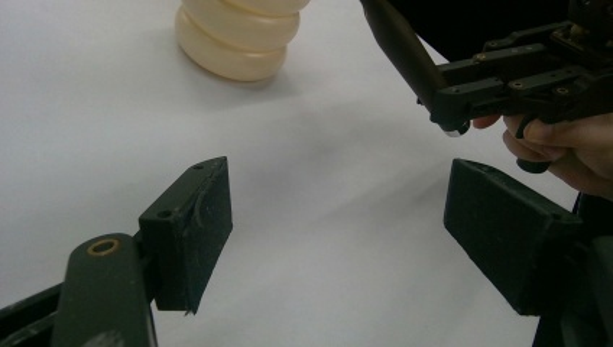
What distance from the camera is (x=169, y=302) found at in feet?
0.239

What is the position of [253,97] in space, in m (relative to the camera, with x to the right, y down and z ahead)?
(-0.047, -0.068, 0.281)

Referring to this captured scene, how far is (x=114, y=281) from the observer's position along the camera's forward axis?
0.056 metres

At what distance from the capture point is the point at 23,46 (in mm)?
215

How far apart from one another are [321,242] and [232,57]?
6.54 inches

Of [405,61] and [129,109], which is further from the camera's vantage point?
[129,109]

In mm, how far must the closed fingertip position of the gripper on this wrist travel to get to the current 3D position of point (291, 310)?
104

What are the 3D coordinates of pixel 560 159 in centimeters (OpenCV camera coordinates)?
(20.2, -1.1, 24.8)

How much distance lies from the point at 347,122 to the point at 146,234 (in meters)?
0.268

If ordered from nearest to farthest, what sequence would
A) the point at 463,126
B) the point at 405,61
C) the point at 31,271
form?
the point at 31,271, the point at 405,61, the point at 463,126

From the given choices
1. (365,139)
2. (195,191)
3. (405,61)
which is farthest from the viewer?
(365,139)

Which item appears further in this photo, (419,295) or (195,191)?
(419,295)

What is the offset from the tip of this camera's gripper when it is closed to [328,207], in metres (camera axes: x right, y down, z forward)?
(0.007, 0.024, 0.127)

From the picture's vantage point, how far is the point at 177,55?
273 mm

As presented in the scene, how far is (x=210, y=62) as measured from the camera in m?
0.263

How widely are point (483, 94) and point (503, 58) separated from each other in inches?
1.92

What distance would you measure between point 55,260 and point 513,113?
262mm

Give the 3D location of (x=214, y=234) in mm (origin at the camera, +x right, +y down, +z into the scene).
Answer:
(-26, 17, 88)

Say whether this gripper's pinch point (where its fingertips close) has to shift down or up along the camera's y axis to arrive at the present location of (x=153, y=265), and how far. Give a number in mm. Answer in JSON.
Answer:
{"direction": "down", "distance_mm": 18}

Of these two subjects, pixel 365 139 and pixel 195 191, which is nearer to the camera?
pixel 195 191

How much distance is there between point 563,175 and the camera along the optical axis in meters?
0.257

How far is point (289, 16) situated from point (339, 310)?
22.1cm

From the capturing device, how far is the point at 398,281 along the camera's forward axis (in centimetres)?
22.3

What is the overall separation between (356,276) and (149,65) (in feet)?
0.748

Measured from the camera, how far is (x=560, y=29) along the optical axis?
0.212 m

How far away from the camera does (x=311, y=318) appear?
0.181 meters

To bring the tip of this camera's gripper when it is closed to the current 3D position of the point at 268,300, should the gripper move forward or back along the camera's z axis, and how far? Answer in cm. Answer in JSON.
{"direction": "forward", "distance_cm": 6.6}
